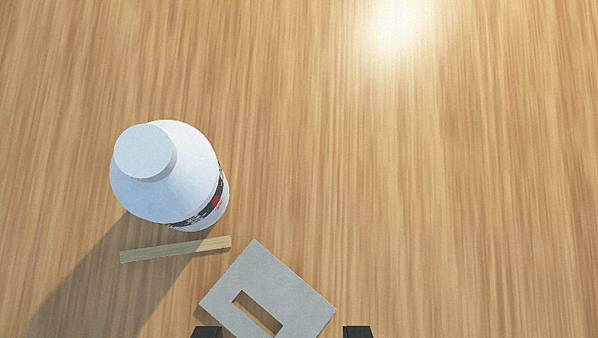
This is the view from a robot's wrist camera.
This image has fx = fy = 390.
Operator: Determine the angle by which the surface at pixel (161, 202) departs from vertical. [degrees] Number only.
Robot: 35
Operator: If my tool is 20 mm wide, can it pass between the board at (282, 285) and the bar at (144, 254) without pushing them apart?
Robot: no
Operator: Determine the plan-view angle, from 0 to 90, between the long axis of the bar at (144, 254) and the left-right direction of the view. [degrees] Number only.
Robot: 9
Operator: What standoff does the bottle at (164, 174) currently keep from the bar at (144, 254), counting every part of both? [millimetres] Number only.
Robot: 8
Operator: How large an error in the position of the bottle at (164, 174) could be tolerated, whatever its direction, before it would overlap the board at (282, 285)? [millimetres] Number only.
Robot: 35
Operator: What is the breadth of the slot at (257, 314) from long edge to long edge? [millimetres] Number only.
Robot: 13
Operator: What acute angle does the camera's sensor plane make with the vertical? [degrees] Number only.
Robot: 76
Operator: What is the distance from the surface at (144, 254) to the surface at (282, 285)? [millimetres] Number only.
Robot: 119
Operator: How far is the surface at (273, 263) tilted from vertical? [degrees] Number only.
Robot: 90
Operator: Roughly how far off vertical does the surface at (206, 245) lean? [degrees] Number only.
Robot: 90
